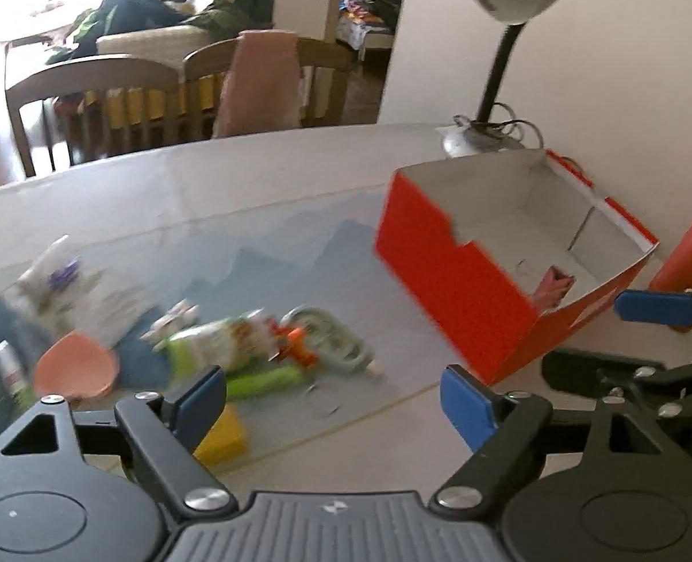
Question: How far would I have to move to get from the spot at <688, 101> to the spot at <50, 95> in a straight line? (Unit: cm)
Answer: 125.1 centimeters

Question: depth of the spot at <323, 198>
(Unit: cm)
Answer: 52.7 centimeters

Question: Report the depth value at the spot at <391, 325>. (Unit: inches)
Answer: 15.9 inches

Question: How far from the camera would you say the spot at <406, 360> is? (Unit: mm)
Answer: 378 millimeters

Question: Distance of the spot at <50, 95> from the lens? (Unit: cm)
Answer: 72.9 centimeters

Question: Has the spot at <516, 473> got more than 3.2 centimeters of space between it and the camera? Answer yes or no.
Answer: yes

